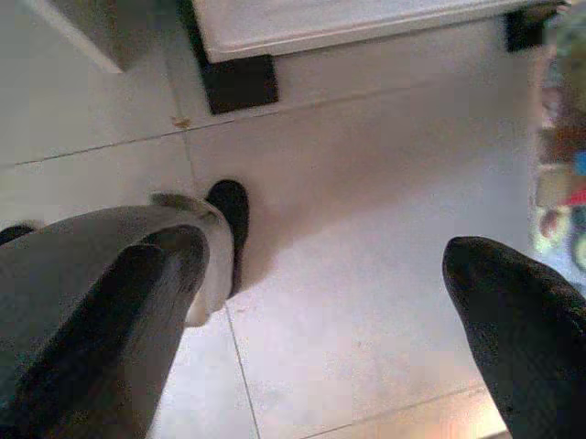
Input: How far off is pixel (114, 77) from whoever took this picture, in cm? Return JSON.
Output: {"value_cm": 55.5}
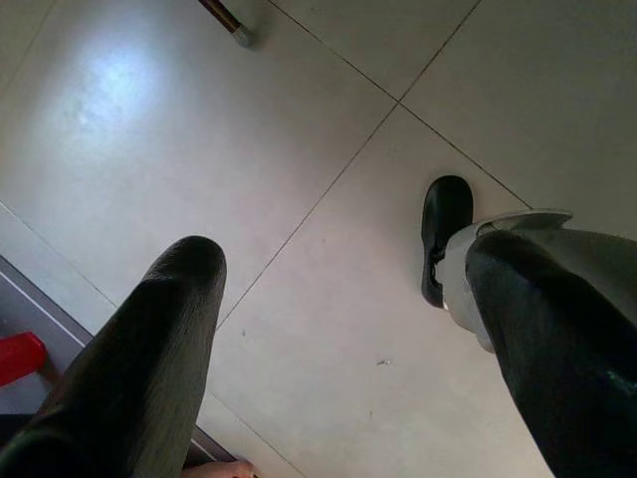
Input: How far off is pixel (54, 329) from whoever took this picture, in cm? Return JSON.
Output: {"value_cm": 71.7}
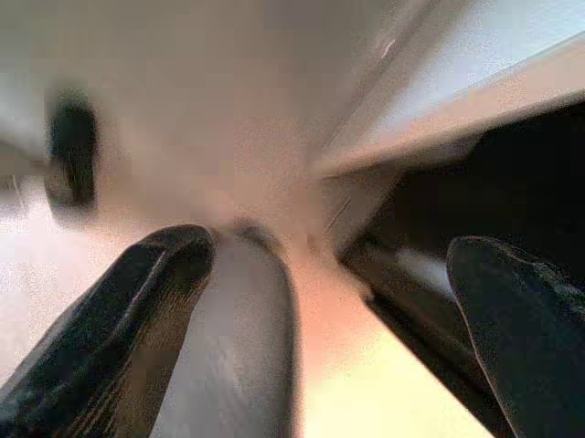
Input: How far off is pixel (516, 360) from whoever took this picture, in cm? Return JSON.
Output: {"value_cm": 7.3}
